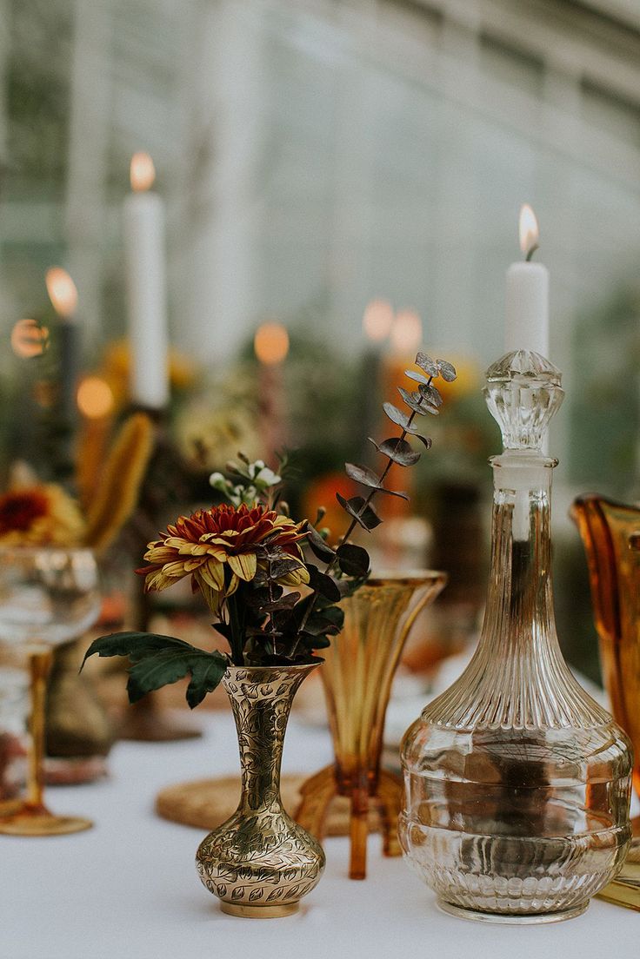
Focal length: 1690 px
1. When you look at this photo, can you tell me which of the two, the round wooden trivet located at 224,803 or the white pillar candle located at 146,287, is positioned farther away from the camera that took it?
white pillar candle
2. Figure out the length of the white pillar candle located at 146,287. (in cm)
20.0
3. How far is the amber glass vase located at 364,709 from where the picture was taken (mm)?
909
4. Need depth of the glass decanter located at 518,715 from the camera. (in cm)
81.1
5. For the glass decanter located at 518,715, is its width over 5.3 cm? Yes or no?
Yes
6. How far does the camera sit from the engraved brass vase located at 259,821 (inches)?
32.0
